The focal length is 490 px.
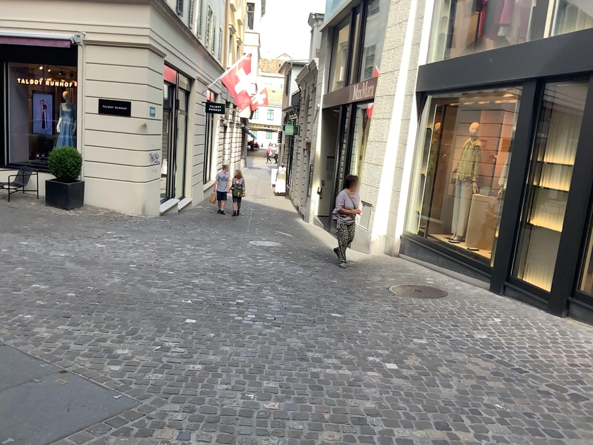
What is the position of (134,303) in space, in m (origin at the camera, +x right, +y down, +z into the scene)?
(-1.51, 0.78, 4.72)

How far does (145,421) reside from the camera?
8.44 feet

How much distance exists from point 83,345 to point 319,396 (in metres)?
1.79

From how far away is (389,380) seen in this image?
3391mm

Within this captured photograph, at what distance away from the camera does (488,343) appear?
4383 mm

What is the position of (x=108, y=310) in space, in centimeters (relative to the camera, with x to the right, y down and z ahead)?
(-166, 80, 445)

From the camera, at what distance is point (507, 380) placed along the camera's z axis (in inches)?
139

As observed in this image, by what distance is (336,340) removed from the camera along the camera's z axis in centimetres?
417

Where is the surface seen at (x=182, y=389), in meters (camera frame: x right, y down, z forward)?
(-0.66, 1.02, 3.00)

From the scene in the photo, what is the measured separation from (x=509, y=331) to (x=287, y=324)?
220cm

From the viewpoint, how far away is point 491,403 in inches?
123

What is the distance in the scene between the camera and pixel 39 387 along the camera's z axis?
2.87 meters

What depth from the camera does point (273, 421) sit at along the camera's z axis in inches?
105

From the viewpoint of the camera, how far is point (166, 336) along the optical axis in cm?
393
